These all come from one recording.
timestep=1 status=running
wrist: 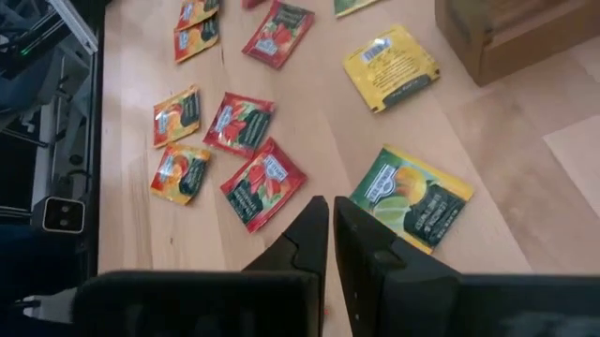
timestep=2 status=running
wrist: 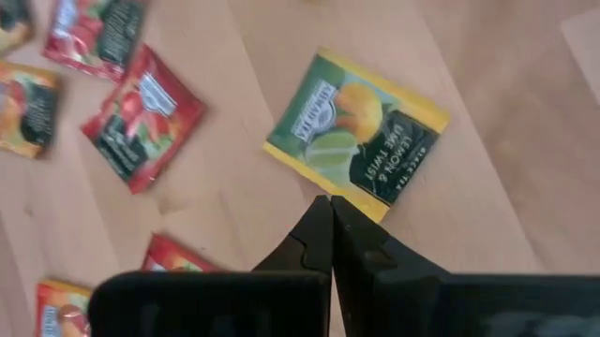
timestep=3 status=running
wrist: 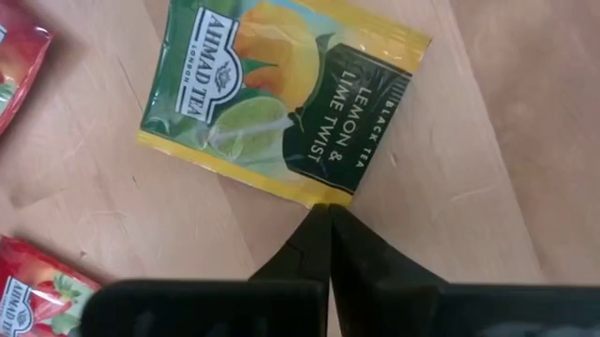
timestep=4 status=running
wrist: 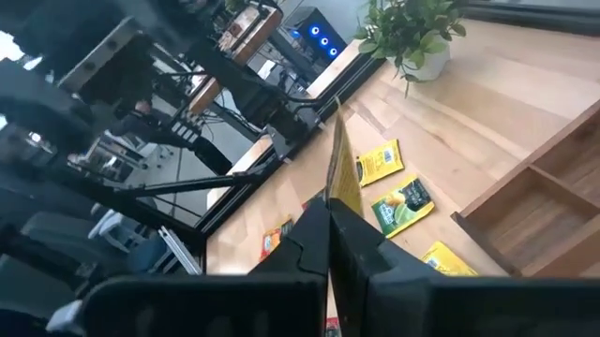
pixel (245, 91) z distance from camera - 58 cm
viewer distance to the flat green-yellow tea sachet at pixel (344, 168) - 13 cm
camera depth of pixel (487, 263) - 30 cm
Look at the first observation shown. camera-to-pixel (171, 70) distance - 43 cm
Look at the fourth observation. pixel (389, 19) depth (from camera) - 45 cm
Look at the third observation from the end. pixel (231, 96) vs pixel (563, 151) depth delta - 5 cm
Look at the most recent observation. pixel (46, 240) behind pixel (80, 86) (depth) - 171 cm
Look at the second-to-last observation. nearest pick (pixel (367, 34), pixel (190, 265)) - pixel (367, 34)
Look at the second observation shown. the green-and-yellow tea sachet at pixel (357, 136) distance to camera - 16 cm
